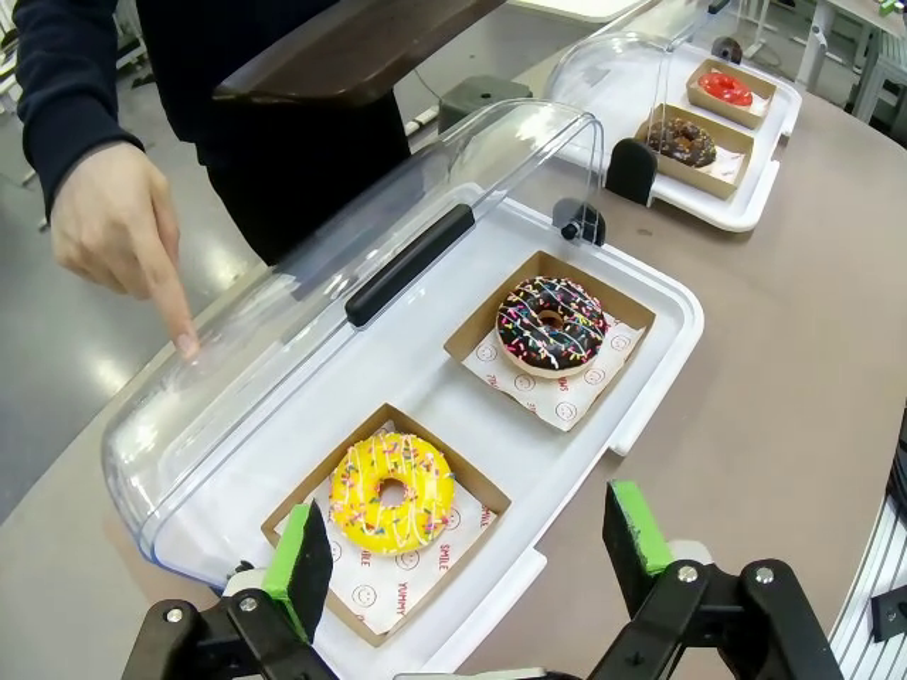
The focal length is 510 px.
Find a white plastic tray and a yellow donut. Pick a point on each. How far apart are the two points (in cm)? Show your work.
White plastic tray: pixel (394, 361), depth ≈ 46.1 cm
Yellow donut: pixel (386, 530), depth ≈ 34.9 cm
Gap in the image plane ≈ 11.8 cm
Depth gap = 46.1 - 34.9 = 11.2 cm
Total distance = √(gap in the image plane² + depth gap²) = √(11.8² + 11.2²) = 16.3 cm
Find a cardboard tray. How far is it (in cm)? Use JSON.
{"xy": [471, 478], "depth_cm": 37.9}
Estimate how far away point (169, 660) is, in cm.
7.2
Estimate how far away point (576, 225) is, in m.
0.467
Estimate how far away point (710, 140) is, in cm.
56.1
